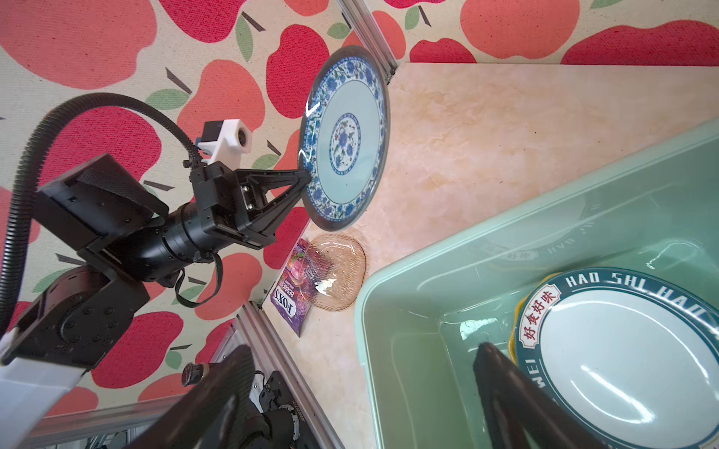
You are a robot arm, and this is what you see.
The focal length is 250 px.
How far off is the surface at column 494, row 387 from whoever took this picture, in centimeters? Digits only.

7.6

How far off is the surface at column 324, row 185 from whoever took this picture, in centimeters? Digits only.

26.9

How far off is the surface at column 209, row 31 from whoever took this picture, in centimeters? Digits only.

44.1

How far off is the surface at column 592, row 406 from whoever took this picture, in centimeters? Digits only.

26.0

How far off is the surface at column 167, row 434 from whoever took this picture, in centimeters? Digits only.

6.2

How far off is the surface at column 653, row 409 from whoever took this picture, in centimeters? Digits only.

23.8

